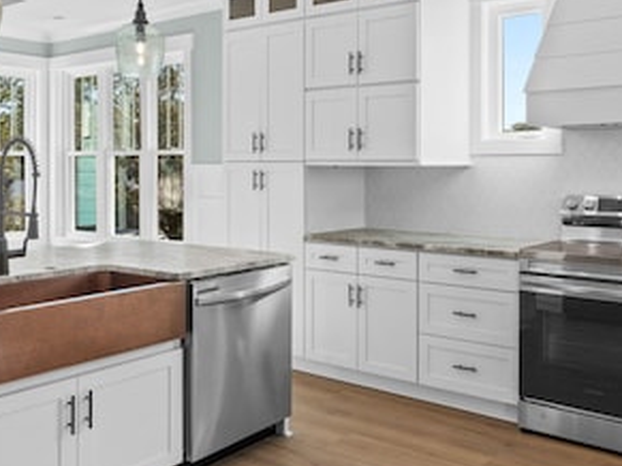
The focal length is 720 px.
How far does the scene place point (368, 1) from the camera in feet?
13.9

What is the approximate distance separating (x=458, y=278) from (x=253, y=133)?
1799 millimetres

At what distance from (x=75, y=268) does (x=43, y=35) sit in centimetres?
534

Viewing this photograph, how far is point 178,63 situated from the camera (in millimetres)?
6543

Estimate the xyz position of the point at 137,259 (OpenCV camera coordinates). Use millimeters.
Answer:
(-787, 113, 3453)

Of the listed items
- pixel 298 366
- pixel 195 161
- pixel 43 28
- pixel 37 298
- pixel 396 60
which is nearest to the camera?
pixel 37 298

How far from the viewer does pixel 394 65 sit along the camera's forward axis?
4.16 m

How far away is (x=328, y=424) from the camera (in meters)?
3.90

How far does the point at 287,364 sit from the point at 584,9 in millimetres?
2325

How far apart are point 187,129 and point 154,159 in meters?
0.64

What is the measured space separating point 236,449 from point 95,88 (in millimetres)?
5078

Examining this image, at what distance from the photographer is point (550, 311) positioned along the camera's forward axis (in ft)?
11.5

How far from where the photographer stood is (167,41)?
6.48 m

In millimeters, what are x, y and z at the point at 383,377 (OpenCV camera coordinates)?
(445, 851, 4390)

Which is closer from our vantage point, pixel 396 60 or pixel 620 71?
pixel 620 71

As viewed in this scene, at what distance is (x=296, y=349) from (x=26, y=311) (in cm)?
249

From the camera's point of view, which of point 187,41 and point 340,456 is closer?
point 340,456

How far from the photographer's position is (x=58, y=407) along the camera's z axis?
2.71 meters

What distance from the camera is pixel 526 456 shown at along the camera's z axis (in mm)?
3409

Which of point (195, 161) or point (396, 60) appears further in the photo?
point (195, 161)

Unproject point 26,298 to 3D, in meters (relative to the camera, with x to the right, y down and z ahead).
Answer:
(-1.16, 0.26, 3.15)

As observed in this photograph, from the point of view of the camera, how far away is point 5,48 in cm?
750

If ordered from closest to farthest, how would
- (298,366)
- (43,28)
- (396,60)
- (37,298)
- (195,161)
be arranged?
1. (37,298)
2. (396,60)
3. (298,366)
4. (195,161)
5. (43,28)
